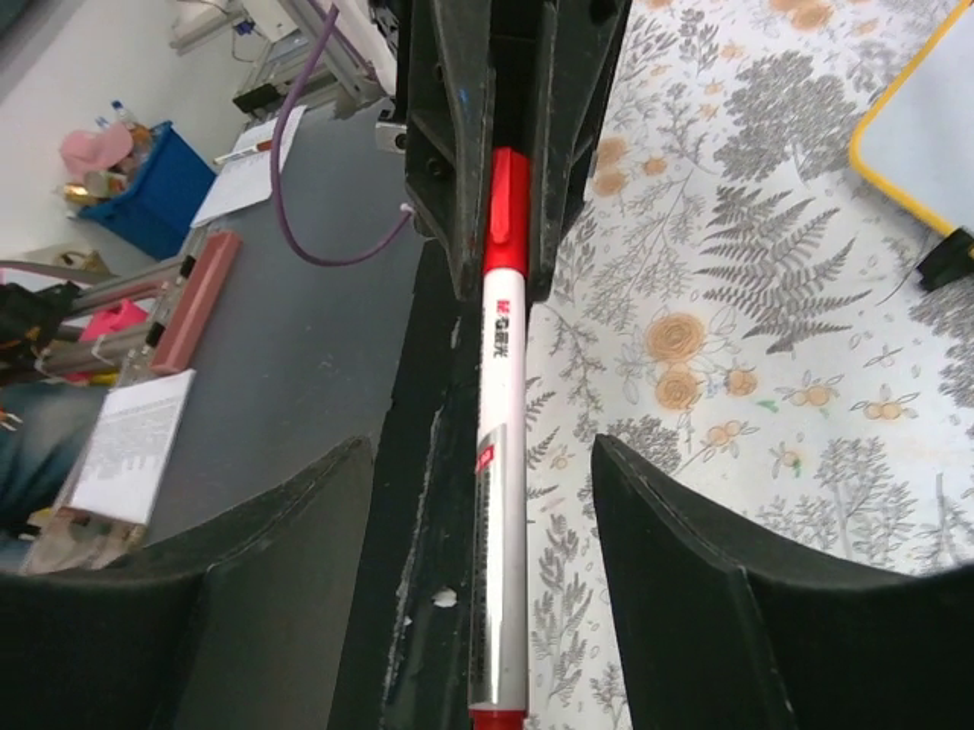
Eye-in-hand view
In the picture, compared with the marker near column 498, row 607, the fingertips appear higher.
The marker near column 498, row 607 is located 49 mm from the end effector's fingertips.
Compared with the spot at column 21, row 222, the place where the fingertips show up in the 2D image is lower.
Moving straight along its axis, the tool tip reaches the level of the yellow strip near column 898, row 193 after 235 mm.
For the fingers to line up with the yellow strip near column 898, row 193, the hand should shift 251 mm right.
